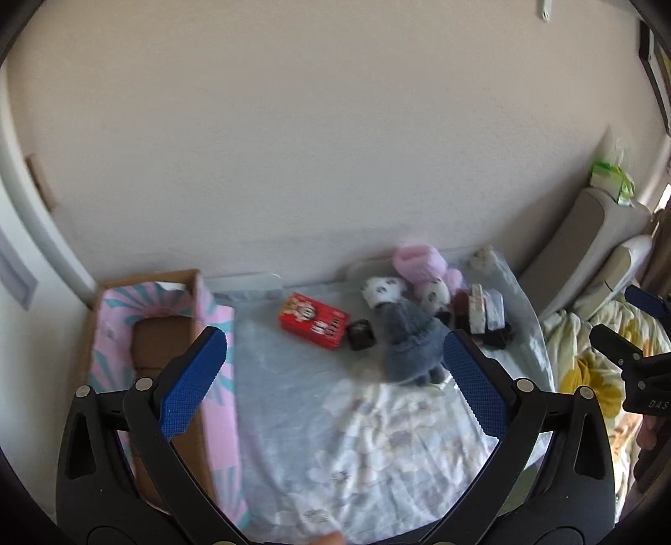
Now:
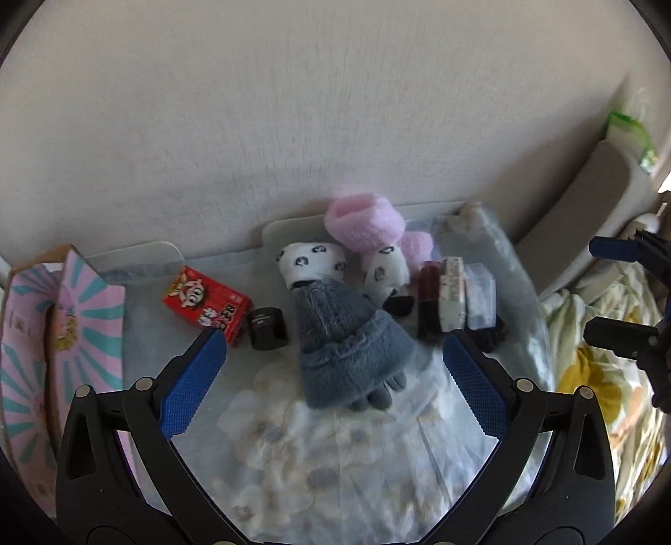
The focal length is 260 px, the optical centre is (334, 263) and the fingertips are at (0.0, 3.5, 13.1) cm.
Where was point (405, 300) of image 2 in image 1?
[445, 314]
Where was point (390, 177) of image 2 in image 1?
[434, 233]
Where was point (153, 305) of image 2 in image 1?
[260, 321]
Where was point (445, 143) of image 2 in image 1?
[470, 208]
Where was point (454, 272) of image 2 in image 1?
[477, 293]
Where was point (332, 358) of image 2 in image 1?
[413, 345]
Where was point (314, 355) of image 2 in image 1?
[402, 344]
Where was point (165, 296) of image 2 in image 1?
[280, 313]
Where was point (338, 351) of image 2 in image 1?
[417, 339]
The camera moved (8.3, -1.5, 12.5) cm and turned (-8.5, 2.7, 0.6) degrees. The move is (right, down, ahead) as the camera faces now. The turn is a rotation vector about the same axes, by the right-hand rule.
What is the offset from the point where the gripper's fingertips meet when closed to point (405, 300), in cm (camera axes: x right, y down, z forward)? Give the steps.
Same point in image 1: (445, 314)
Lens distortion: too large to triangulate
Estimated depth ≈ 26.4 cm
Right of the camera ≈ 7.4 cm
Down from the camera ≈ 3.9 cm
Offset = (right, down, depth) - fingertips = (7.4, 3.9, 26.4) - (0.0, 3.5, 13.1) = (7.4, 0.4, 13.3) cm
Between the fingers? no
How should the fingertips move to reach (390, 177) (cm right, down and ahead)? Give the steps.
Same point in image 1: (434, 233)
Lens distortion: too large to triangulate
Estimated depth ≈ 28.0 cm
Right of the camera ≈ 6.4 cm
Down from the camera ≈ -9.8 cm
Offset = (right, down, depth) - fingertips = (6.4, -9.8, 28.0) - (0.0, 3.5, 13.1) = (6.4, -13.3, 14.9) cm
Between the fingers? no
